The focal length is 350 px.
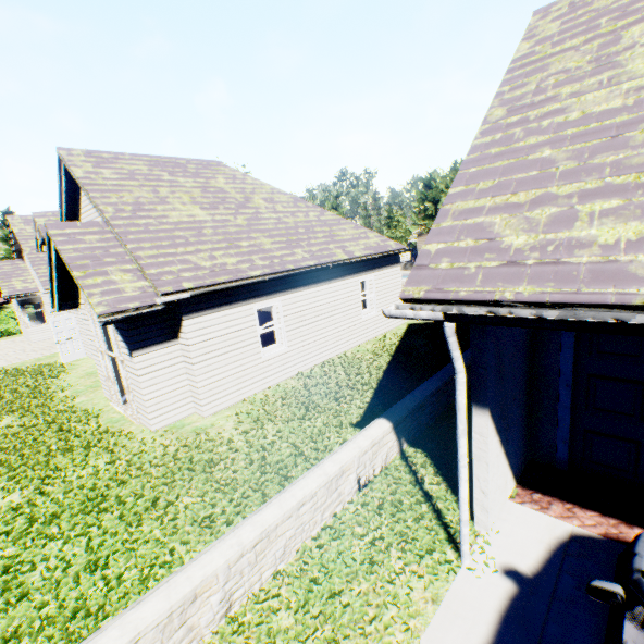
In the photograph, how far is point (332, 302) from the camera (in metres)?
12.6

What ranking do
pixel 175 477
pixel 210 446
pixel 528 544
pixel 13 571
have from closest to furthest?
pixel 528 544 < pixel 13 571 < pixel 175 477 < pixel 210 446

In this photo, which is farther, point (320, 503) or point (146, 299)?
point (146, 299)

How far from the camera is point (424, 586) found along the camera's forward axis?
4153mm

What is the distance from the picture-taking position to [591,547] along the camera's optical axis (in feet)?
14.4

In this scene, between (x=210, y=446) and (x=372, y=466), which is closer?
(x=372, y=466)

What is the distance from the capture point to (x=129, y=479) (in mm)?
6991

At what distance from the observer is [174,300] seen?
8043mm

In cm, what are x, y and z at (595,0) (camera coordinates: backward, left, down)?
(-568, -442, -519)

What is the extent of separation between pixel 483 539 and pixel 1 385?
1783cm

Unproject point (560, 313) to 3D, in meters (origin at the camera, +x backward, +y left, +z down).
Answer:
(-2.96, -2.03, -0.07)

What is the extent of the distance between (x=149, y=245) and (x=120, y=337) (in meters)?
2.47

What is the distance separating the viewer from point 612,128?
375cm

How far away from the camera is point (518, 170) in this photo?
416 cm

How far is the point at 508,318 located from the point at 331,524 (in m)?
4.05

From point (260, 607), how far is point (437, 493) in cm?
302

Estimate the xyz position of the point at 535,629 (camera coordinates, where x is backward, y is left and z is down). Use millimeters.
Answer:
(-3592, -2223, 3200)

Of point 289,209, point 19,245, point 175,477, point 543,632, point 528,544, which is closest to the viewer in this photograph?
point 543,632

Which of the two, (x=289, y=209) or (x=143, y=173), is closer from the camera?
(x=143, y=173)

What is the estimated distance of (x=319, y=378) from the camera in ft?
36.1

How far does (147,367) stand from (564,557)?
8.69 metres

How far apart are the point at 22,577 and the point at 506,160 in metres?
8.80

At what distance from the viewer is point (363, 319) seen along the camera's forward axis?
14.0m
